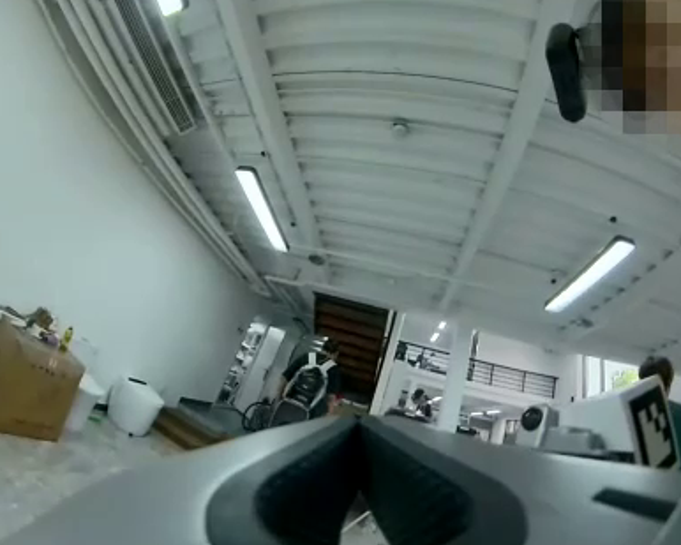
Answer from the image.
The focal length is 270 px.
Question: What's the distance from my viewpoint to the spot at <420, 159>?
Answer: 1.85m

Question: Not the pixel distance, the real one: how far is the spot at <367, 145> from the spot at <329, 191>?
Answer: 0.68m

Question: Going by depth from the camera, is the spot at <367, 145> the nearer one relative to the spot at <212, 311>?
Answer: Yes

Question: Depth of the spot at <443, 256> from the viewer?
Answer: 2.70m

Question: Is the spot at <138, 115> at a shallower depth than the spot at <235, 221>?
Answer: Yes

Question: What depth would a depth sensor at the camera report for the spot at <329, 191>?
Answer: 2.48m

